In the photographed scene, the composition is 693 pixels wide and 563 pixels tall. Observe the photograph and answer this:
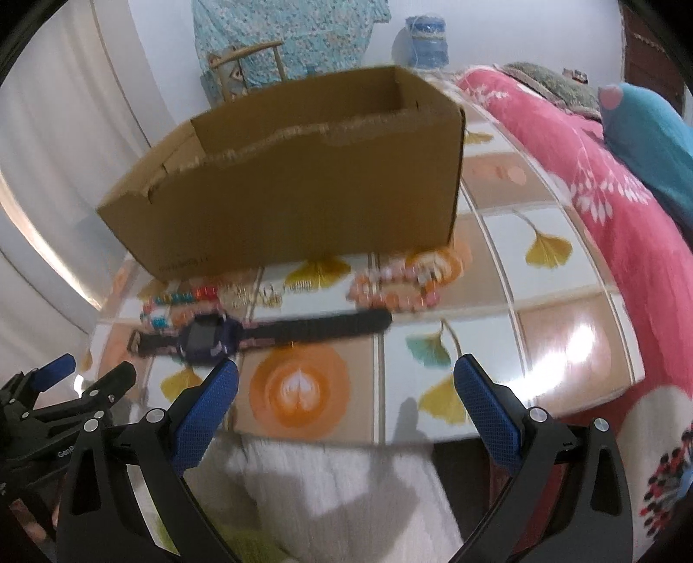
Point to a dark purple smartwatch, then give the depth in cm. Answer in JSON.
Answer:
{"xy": [208, 338], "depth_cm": 17.3}

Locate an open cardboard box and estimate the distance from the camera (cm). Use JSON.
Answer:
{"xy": [294, 199], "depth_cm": 16.4}

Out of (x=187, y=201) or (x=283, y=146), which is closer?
(x=283, y=146)

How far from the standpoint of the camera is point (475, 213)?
0.215 m

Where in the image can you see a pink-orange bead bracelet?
[398, 281]

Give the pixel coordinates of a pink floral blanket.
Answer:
(584, 173)

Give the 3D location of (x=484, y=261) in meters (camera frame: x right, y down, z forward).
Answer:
(0.110, -0.019, 0.185)

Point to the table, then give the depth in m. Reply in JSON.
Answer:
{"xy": [563, 329], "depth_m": 0.135}

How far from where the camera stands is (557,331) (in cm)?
13.7

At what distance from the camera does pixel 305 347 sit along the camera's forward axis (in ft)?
0.564

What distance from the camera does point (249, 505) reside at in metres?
0.133

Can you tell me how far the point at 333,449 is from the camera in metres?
0.141

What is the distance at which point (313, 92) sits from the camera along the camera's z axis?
321mm

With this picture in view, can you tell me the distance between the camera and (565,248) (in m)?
0.165

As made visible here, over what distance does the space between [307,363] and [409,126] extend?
0.153 m

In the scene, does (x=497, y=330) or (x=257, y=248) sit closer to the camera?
(x=497, y=330)

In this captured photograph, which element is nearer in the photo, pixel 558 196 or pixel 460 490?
pixel 460 490

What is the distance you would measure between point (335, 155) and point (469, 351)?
142 millimetres

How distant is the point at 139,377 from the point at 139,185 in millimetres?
194

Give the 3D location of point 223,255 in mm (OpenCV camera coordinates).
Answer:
(-102, -26, 209)

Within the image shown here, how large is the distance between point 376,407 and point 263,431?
7.1cm

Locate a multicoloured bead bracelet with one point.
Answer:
[181,302]

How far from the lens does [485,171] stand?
9.52 inches
